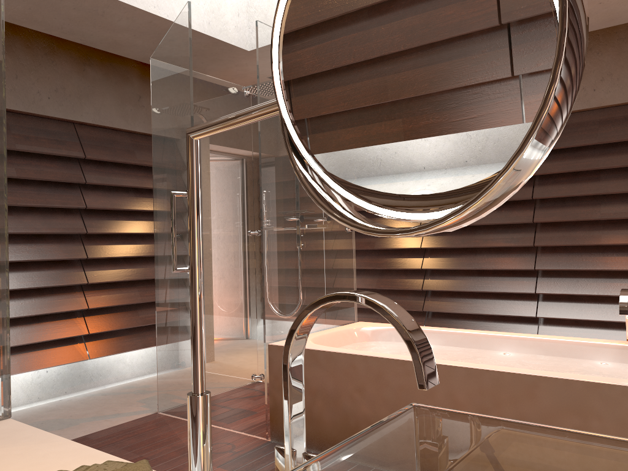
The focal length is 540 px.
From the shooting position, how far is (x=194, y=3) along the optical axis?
3.73m

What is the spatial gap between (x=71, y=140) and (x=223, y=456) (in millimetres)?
2690

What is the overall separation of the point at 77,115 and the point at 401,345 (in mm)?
2952

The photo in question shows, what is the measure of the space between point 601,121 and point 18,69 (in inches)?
168

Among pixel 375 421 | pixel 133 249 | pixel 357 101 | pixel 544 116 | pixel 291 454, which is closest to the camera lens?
pixel 544 116

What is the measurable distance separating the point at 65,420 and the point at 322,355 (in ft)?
5.69

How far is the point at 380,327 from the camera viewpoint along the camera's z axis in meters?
3.32

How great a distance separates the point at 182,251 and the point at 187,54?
97cm

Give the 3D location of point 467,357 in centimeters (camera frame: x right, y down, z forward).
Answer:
(78, 62, 277)

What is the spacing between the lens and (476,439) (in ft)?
2.03

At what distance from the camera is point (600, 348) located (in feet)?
8.61

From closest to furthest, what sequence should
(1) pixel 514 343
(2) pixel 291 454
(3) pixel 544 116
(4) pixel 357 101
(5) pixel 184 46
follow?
(3) pixel 544 116 → (4) pixel 357 101 → (2) pixel 291 454 → (5) pixel 184 46 → (1) pixel 514 343

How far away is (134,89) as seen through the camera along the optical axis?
4.55 m

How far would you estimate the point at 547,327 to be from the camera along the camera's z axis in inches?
171

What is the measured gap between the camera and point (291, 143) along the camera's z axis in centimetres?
35

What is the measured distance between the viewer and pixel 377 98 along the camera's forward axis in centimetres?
30

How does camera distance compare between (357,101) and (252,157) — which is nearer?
(357,101)

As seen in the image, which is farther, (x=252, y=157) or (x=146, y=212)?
(x=146, y=212)

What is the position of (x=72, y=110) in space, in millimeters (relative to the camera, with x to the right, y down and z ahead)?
(-1826, -942, 4105)

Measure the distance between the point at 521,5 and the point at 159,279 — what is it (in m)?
3.20

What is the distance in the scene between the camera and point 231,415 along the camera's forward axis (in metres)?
3.25

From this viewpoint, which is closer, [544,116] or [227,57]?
[544,116]

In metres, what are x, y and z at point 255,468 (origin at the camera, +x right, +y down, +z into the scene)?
(-0.27, 1.06, 2.47)
